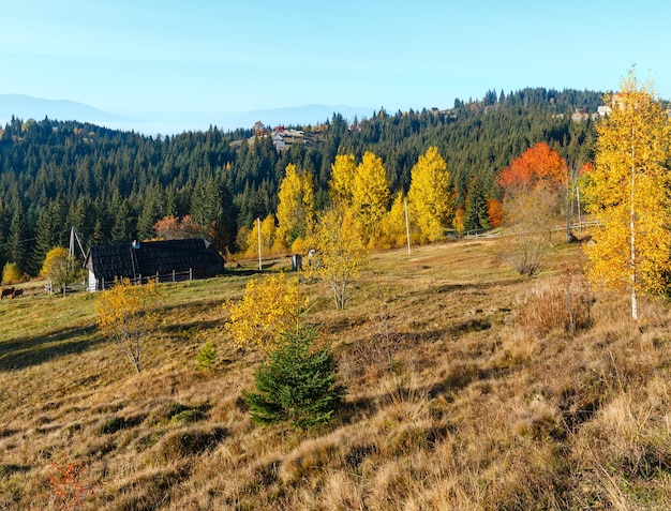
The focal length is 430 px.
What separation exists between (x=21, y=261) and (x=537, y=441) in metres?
91.4

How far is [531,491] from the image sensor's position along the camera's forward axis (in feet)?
14.4

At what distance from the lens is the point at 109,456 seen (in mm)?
9445

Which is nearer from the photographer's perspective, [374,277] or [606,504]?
[606,504]

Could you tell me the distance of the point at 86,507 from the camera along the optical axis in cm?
657

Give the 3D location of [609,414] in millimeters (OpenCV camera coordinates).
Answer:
(3790, 2195, 5922)

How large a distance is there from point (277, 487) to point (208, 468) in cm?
189

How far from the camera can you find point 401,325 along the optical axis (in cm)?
1844

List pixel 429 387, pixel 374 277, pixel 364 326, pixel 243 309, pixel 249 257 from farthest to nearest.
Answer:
pixel 249 257
pixel 374 277
pixel 364 326
pixel 243 309
pixel 429 387

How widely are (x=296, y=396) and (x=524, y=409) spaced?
4221 mm

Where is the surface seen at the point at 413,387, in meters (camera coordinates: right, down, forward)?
(1.69, 2.86, 9.29)

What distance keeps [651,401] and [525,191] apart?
195ft

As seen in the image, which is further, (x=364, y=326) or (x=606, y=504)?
(x=364, y=326)

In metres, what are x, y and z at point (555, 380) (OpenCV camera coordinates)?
(4.03, 2.29, 7.82)

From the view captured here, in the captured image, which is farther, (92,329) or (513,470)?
(92,329)

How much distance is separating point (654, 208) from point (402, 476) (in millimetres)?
11546

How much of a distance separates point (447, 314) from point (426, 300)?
4.50m

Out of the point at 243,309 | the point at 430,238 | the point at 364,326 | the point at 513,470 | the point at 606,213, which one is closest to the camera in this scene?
the point at 513,470

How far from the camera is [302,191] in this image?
6806 cm

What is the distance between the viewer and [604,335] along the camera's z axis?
1101 centimetres

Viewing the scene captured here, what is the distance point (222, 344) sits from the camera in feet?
71.8

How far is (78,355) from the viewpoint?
78.3ft

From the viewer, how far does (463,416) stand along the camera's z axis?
726 centimetres
